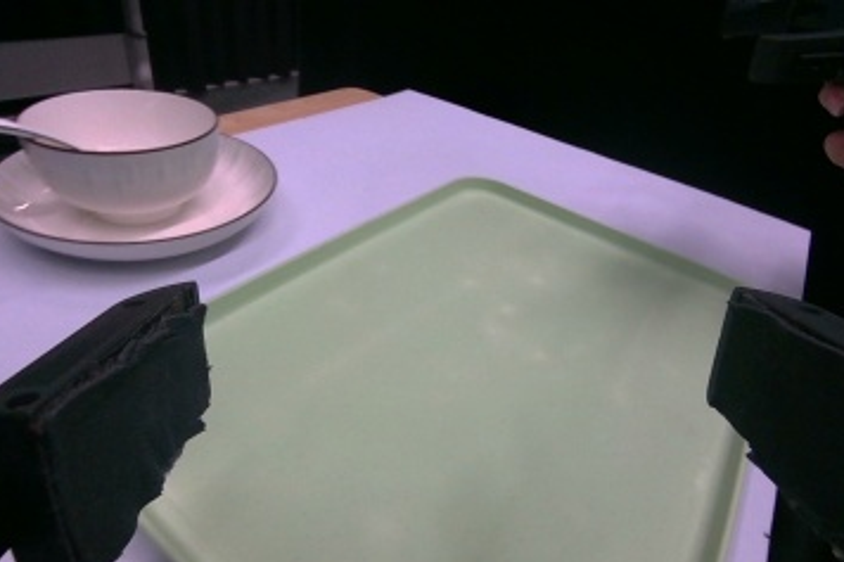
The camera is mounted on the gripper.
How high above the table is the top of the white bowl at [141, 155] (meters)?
0.073 meters
